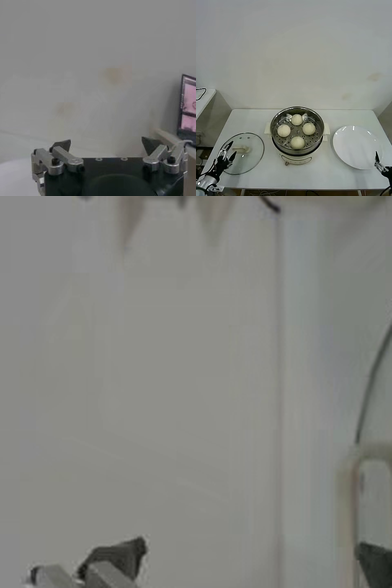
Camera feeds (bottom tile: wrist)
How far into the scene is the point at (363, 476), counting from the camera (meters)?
The depth is 0.415 m.

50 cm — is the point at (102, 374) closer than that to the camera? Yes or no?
No.

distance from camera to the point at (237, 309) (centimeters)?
Depth: 68.6 cm.

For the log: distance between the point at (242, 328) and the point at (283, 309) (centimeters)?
approx 5.8 cm

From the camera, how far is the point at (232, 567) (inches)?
It's roughly 25.3 in from the lens.

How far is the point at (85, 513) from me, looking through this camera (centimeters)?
Its depth is about 64.1 cm.

